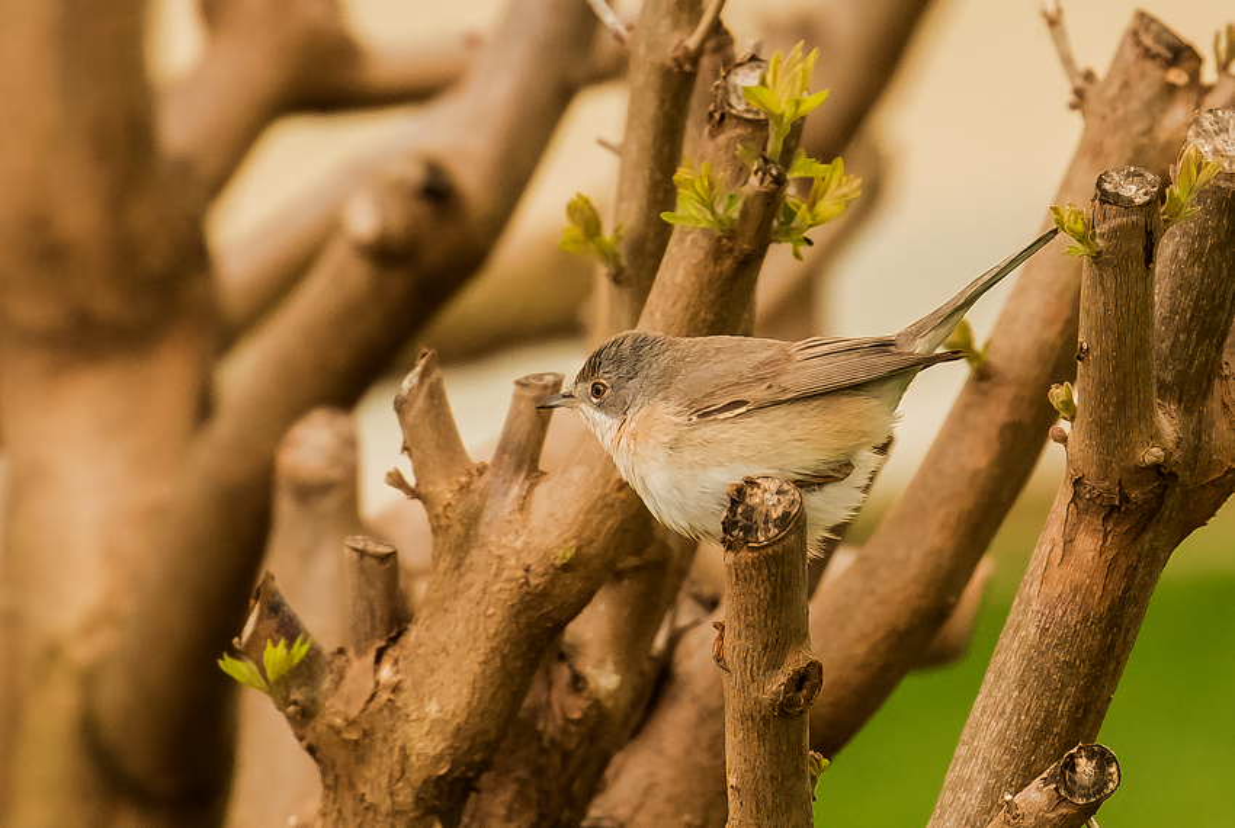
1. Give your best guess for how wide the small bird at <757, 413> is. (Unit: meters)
About 0.050m
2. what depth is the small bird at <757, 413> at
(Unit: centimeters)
About 37.2cm
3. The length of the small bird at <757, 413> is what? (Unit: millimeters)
About 120mm
